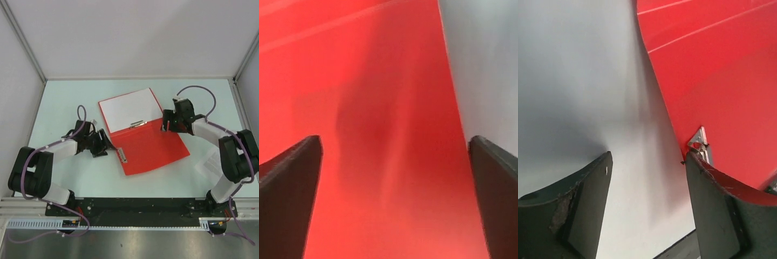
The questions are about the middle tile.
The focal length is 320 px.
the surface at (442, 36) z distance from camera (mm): 177
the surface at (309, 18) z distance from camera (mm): 194
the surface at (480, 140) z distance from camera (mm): 139
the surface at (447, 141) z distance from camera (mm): 185
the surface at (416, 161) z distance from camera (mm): 191
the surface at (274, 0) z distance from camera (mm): 197
